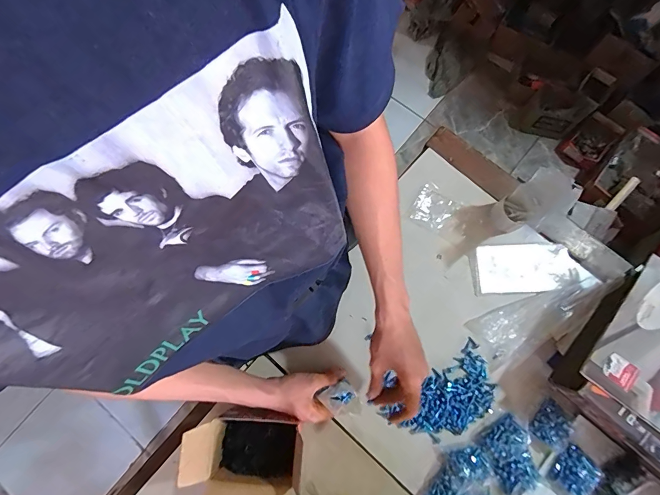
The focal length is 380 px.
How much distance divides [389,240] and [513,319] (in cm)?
33.5

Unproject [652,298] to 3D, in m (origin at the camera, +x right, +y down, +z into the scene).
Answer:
(0.456, 0.072, 0.525)

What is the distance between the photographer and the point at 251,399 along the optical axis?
0.503m

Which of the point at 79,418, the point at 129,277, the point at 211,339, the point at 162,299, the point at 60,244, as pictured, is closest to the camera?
the point at 60,244

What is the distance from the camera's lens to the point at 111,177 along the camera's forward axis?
18.0 centimetres

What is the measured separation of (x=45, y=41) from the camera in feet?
0.439

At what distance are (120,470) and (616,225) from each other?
1955 millimetres

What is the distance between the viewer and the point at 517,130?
152.7 cm

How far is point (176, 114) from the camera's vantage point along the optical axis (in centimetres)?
17.4

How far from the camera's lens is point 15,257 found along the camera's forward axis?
18.0 cm

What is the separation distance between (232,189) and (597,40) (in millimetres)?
1803

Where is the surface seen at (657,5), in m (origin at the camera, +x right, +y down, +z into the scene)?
(1.106, -0.817, 1.254)

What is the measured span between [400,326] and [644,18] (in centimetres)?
159.2

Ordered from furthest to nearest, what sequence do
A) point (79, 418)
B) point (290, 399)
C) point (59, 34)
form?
point (79, 418) → point (290, 399) → point (59, 34)

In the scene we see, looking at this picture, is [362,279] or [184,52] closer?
[184,52]

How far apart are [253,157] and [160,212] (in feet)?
0.203

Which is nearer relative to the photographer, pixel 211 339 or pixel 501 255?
pixel 211 339

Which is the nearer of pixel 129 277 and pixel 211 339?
pixel 129 277

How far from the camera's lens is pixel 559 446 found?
0.568 metres

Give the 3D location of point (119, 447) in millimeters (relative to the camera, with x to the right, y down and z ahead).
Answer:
(-733, 695, 1319)

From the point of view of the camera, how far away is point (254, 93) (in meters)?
0.195

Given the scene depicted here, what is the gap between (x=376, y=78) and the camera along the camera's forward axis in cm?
31.2

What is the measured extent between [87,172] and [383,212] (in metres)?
0.293
